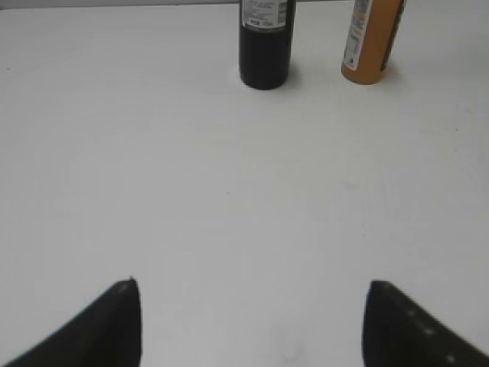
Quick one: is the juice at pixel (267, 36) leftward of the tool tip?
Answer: no
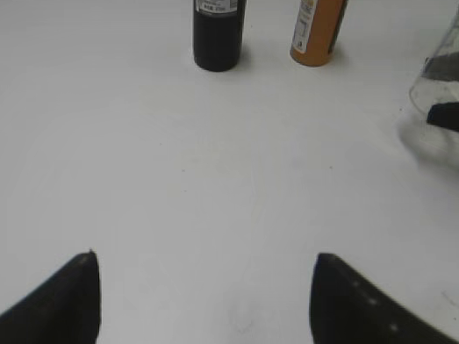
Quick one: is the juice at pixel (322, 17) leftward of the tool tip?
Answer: no
